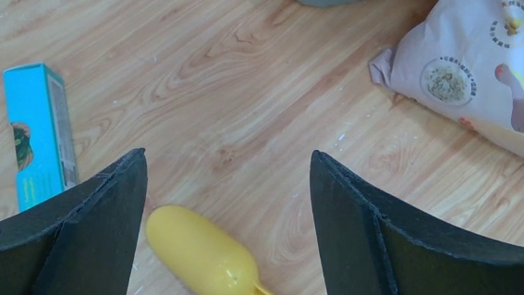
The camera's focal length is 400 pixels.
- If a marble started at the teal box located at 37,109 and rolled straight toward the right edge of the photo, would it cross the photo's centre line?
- yes
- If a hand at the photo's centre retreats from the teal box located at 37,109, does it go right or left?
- right
